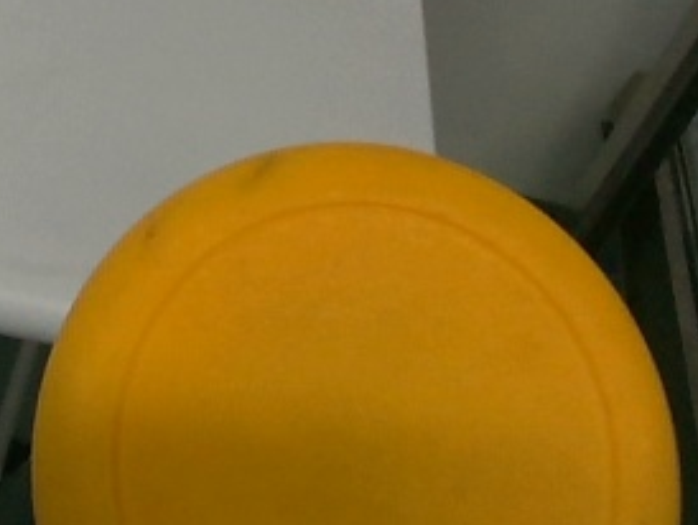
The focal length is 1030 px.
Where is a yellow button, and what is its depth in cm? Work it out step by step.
Position in the image: (355, 447)
Endpoints: (36, 426), (668, 426)
Apparent size = 668 - 36 = 632 px
Real size ≈ 4.0 cm
Depth = focal length × real size / apparent size = 1030 × 4.0 / 632 = 6.5 cm
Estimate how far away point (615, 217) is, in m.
1.150
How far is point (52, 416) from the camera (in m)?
0.066
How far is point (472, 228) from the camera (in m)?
0.066
